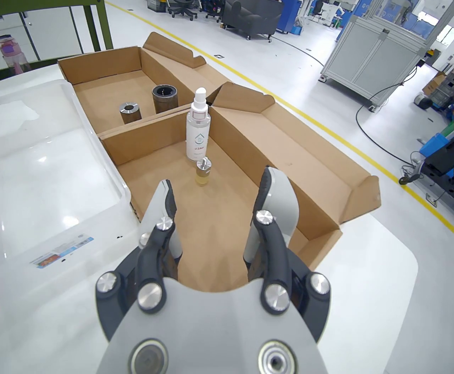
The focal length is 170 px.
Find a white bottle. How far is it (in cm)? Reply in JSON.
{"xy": [197, 118], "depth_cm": 27.0}
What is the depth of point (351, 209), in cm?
26.3
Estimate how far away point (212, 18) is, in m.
3.772
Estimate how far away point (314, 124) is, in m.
1.714
